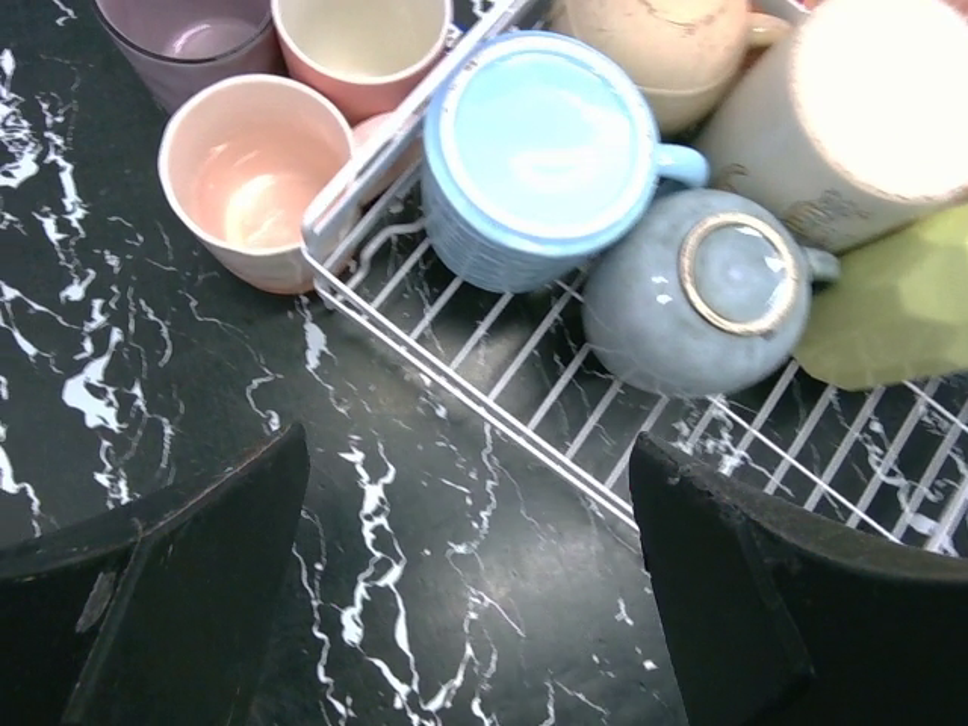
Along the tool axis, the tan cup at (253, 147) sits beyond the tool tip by twenty centimetres.
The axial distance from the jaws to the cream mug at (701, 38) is twenty centimetres.
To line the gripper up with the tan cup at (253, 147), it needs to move eleven centimetres left.
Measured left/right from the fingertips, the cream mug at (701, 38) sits ten centimetres right.
